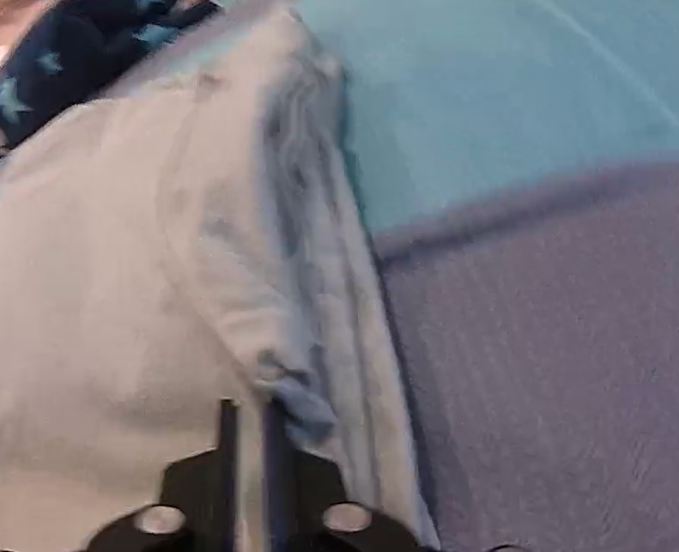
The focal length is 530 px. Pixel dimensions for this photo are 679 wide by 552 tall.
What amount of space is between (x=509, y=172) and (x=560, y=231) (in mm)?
31

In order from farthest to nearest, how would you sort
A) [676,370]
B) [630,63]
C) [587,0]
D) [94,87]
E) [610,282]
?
[94,87] > [587,0] > [630,63] > [610,282] > [676,370]

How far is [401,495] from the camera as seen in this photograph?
11.2 cm

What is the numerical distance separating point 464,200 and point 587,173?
42mm

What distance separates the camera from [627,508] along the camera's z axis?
95 mm

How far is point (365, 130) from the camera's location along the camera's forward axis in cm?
21.1

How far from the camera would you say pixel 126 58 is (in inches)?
16.22

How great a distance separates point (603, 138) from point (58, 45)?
423 mm

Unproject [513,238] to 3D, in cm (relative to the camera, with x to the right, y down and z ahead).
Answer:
(5.2, -1.1, 15.1)

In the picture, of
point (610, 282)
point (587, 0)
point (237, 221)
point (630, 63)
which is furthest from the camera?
point (587, 0)

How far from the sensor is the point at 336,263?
6.26 inches

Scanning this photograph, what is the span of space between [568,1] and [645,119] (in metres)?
0.115

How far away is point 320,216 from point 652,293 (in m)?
0.105

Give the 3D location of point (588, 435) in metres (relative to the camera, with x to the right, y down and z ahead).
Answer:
(0.059, 0.036, 0.109)

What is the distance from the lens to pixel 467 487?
0.370 feet

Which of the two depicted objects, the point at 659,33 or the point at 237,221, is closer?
the point at 237,221

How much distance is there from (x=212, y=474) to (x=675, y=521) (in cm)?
9.9

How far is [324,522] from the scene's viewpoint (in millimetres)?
80

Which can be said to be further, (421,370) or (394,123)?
(394,123)

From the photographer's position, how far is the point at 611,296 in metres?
0.126

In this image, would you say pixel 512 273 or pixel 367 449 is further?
pixel 512 273

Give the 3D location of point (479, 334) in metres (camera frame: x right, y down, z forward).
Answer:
(0.037, 0.015, 0.136)

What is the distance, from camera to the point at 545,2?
240mm
